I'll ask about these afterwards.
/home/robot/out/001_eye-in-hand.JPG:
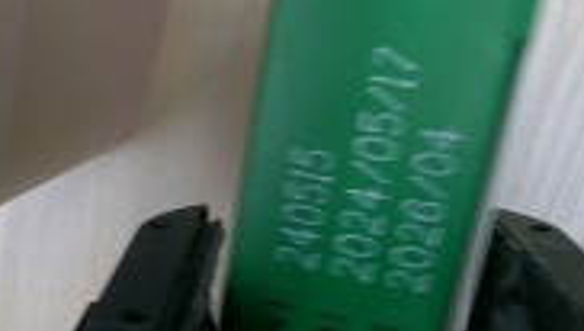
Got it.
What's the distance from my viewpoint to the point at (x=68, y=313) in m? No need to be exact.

0.24 meters

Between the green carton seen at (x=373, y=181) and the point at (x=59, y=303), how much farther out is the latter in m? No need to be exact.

0.16 meters

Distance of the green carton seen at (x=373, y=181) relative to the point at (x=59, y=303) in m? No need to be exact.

0.19 meters

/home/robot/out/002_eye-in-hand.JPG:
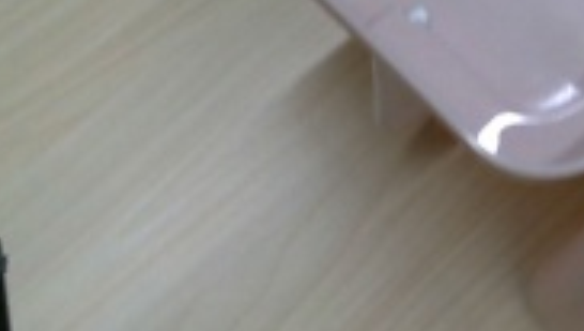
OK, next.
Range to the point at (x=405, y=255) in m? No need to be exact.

0.31 meters

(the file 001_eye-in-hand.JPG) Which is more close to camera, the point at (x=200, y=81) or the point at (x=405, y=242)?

the point at (x=405, y=242)

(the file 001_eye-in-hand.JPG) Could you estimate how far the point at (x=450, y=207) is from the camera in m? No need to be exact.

0.08 meters

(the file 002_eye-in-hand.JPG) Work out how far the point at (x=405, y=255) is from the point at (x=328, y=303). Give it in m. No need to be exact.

0.04 meters

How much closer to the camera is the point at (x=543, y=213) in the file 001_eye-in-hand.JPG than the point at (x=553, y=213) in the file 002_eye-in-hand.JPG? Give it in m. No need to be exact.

0.09 meters

